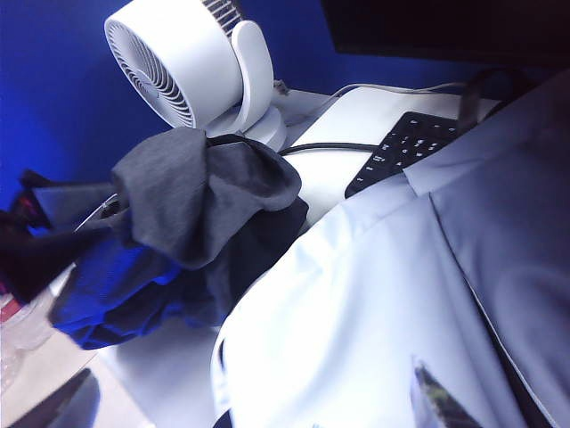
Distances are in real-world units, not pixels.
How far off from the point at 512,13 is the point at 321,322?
29.2 cm

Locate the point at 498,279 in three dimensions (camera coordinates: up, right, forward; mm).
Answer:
(-40, 124, 242)

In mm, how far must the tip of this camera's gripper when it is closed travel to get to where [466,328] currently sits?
203

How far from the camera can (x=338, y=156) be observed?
0.59 meters

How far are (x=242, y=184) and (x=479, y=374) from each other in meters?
0.27

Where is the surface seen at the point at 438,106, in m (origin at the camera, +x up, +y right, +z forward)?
(0.151, 0.212, 0.579)

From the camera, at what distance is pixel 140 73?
2.063 ft

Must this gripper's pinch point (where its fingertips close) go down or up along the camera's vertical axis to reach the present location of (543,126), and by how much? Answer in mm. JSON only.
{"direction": "up", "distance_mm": 99}

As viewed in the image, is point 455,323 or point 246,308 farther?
point 246,308

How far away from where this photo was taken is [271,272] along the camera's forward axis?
0.38 metres

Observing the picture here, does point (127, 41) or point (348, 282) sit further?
point (127, 41)

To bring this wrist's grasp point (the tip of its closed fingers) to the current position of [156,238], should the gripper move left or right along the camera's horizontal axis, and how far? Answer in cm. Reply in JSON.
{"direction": "left", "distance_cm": 11.3}

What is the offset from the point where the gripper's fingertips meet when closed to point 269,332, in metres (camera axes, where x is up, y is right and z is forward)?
(-0.062, -0.008, 0.241)

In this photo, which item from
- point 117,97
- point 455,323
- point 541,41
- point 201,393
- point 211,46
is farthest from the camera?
point 117,97

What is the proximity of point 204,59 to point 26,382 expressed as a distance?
0.53 metres

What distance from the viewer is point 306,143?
2.108ft

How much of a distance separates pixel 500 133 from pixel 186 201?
0.28 meters

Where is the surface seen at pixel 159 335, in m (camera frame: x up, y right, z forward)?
(-0.167, -0.177, 0.551)

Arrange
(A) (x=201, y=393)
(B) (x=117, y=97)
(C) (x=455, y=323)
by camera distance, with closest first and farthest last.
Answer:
1. (C) (x=455, y=323)
2. (A) (x=201, y=393)
3. (B) (x=117, y=97)

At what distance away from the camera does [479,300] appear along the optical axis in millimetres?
252

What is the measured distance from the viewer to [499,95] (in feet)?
1.77

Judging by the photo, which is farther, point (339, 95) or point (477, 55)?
point (339, 95)

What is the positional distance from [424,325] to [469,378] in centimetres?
4.4

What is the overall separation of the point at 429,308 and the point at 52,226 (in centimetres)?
35.6

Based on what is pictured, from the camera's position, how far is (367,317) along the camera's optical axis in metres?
0.31

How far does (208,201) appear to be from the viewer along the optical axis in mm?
401

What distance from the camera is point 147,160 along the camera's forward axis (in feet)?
1.37
